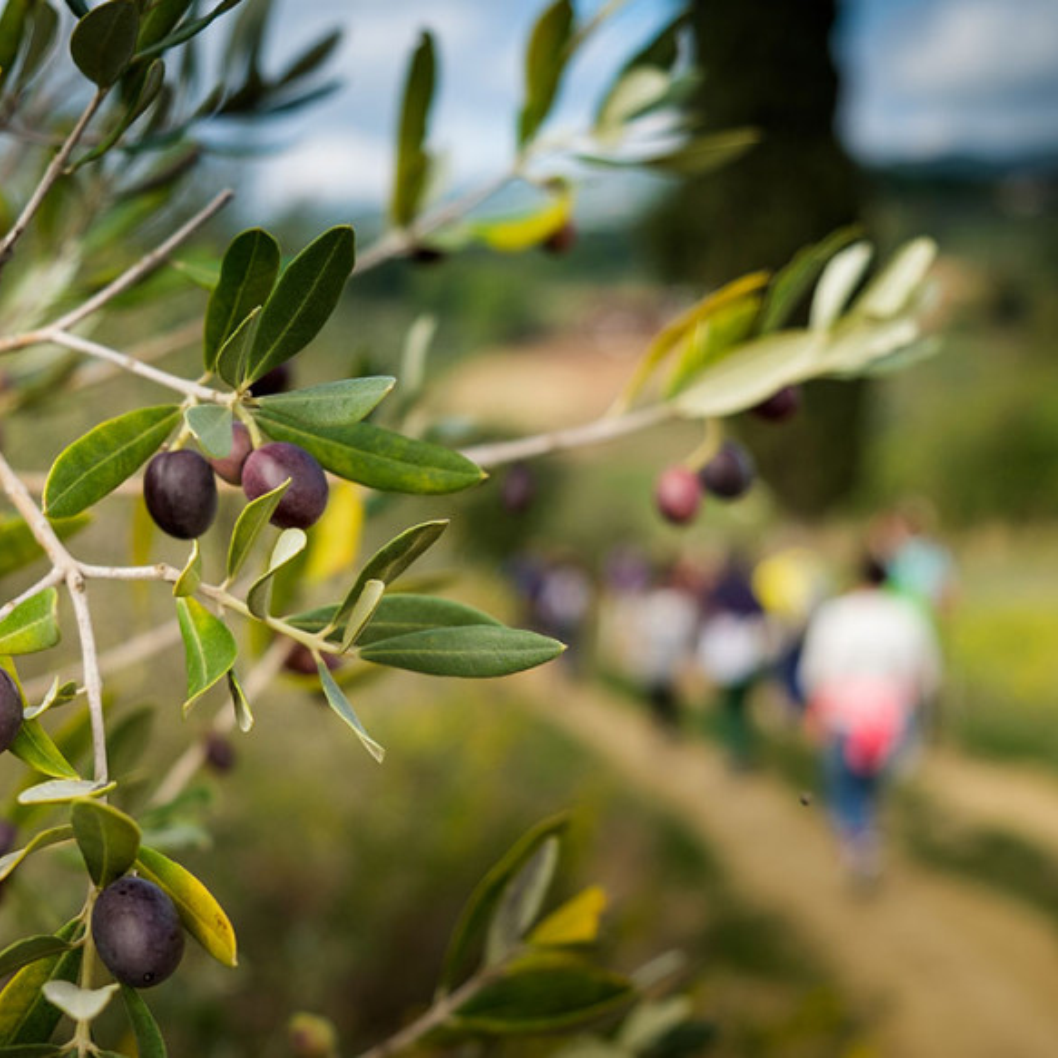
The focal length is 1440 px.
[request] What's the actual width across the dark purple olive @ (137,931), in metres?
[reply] About 0.016 m, judging by the image.
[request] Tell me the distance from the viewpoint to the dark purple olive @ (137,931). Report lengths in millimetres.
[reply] Somewhere near 268 mm.
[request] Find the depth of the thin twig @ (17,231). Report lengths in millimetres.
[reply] The thin twig @ (17,231) sits about 278 mm away.
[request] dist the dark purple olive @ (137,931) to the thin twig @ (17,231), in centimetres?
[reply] Estimated: 13.5 cm.
